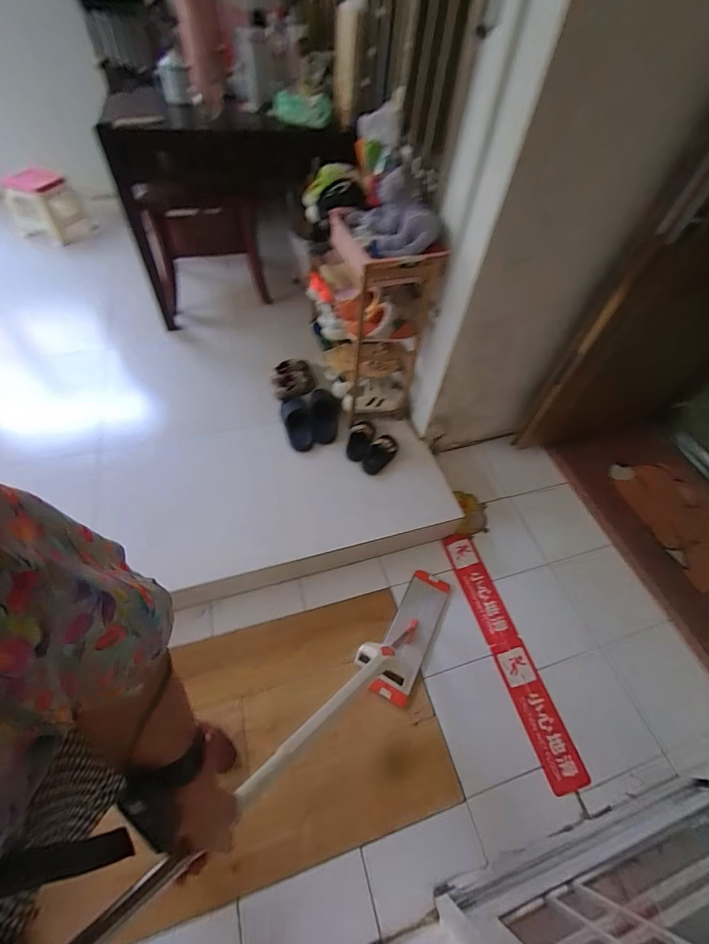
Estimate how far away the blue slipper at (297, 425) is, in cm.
155.3
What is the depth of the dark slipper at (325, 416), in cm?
155.7
